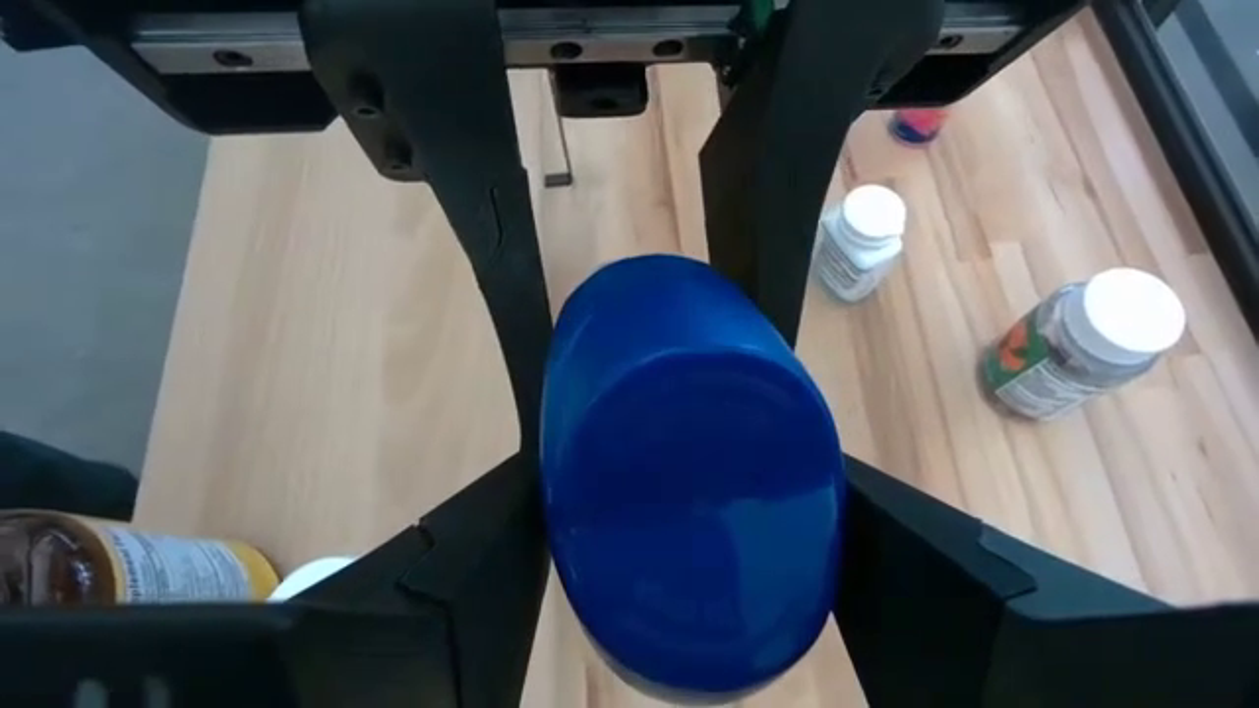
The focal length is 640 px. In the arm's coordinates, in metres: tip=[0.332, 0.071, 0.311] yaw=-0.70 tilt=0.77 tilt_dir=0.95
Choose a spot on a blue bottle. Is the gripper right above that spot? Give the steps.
Blue bottle: at (693, 459)
Going straight down, the gripper lands at: (686, 466)
Error right in the image ~ 0.001 m
Error up in the image ~ -0.007 m
Image right, in the arm's axes = (cos(yaw), sin(yaw)) = (cos(-0.70), sin(-0.70)) = (0.765, -0.644)
Image up, in the arm's axes = (-sin(yaw), cos(yaw)) = (0.644, 0.765)
Move = error right * image right + error up * image up = 0.001 * (0.765, -0.644) + (-0.007) * (0.644, 0.765) = (-0.004, -0.006) m
New position = tip + move = (0.332, 0.071) + (-0.004, -0.006) = (0.328, 0.065) m
Distance to move = sqrt((-0.004)**2 + (-0.006)**2) = 0.007 m
Lined up (within 0.02 m)? 0.007 < 0.02, so yes
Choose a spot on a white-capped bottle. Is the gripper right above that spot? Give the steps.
White-capped bottle: at (862, 223)
Going straight down, the gripper lands at: (686, 466)
Error right in the image ~ 0.120 m
Error up in the image ~ 0.211 m
Image right, in the arm's axes = (cos(yaw), sin(yaw)) = (cos(-0.70), sin(-0.70)) = (0.765, -0.644)
Image up, in the arm's axes = (-sin(yaw), cos(yaw)) = (0.644, 0.765)
Move = error right * image right + error up * image up = 0.120 * (0.765, -0.644) + 0.211 * (0.644, 0.765) = (0.228, 0.084) m
New position = tip + move = (0.332, 0.071) + (0.228, 0.084) = (0.560, 0.155) m
Distance to move = sqrt(0.228**2 + 0.084**2) = 0.243 m
Lined up (within 0.02 m)? 0.243 >= 0.02, so no
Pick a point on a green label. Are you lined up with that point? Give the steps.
Green label: at (1019, 351)
Going straight down, the gripper lands at: (686, 466)
Error right in the image ~ 0.211 m
Error up in the image ~ 0.132 m
Image right, in the arm's axes = (cos(yaw), sin(yaw)) = (cos(-0.70), sin(-0.70)) = (0.765, -0.644)
Image up, in the arm's axes = (-sin(yaw), cos(yaw)) = (0.644, 0.765)
Move = error right * image right + error up * image up = 0.211 * (0.765, -0.644) + 0.132 * (0.644, 0.765) = (0.246, -0.035) m
New position = tip + move = (0.332, 0.071) + (0.246, -0.035) = (0.578, 0.036) m
Distance to move = sqrt(0.246**2 + (-0.035)**2) = 0.248 m
Lined up (within 0.02 m)? 0.248 >= 0.02, so no
